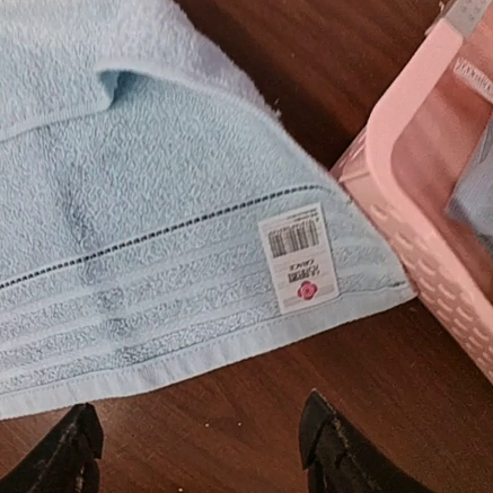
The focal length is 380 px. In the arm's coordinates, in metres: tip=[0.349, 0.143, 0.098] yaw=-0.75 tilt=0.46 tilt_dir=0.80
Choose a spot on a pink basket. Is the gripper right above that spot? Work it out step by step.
Pink basket: at (415, 211)
Spot straight below the gripper: (199, 343)
Error right in the picture ≈ 0.061 m
Error up in the picture ≈ 0.056 m
Picture right, in the arm's axes = (cos(yaw), sin(yaw)) = (cos(-0.75), sin(-0.75)) = (0.732, -0.682)
Picture up, in the arm's axes = (-sin(yaw), cos(yaw)) = (0.682, 0.732)
Move = error right × picture right + error up × picture up = 0.061 × (0.732, -0.682) + 0.056 × (0.682, 0.732) = (0.083, -0.001) m
Target = tip + move = (0.349, 0.143) + (0.083, -0.001) = (0.432, 0.142) m
Distance to move = √(0.083² + (-0.001)²) = 0.083 m
Lined up (within 0.02 m)? 0.083 ≥ 0.02, so no
